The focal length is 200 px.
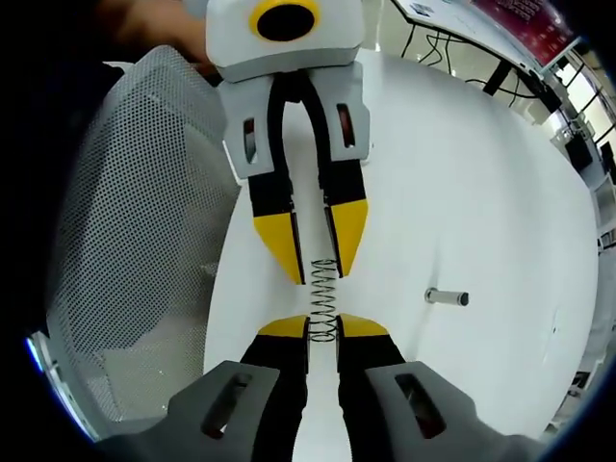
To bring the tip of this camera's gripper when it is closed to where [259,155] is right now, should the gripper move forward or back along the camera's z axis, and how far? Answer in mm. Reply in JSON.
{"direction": "back", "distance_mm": 26}

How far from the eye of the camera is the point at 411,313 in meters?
0.171

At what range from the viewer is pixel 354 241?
4.43 inches

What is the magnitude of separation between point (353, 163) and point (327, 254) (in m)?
0.104

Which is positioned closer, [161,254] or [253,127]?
[253,127]

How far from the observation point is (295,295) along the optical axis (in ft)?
0.589

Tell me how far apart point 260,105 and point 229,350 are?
0.212 metres

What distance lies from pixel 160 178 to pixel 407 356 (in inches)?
11.95

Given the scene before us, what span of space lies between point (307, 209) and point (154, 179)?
0.527 feet

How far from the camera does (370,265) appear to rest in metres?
0.184

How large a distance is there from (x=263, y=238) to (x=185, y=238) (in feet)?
0.486

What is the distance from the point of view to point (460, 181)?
0.204m

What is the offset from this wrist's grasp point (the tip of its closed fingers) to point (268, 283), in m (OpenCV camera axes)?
(-0.049, -0.009, 0.057)

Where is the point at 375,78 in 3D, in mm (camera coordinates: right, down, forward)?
(94, -236, 252)

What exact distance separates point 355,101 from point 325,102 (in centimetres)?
1.6

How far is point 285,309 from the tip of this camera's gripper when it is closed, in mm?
62

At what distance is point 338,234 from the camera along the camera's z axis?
0.111 metres

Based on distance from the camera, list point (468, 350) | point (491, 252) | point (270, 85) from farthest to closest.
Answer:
point (491, 252), point (468, 350), point (270, 85)

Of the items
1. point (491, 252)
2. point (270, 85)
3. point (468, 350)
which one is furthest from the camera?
point (491, 252)

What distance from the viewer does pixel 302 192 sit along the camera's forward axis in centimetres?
20.4

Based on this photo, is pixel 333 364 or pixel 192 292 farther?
pixel 192 292

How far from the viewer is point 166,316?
17.2cm

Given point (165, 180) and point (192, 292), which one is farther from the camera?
point (192, 292)

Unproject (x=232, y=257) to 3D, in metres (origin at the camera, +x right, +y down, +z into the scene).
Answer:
(-0.084, 0.031, 0.191)

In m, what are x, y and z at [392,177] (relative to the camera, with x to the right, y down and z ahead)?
(0.082, -0.053, 0.206)

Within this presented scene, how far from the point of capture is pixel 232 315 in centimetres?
17.6

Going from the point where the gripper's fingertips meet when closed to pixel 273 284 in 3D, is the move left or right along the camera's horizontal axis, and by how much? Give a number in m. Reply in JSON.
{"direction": "left", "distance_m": 0.044}
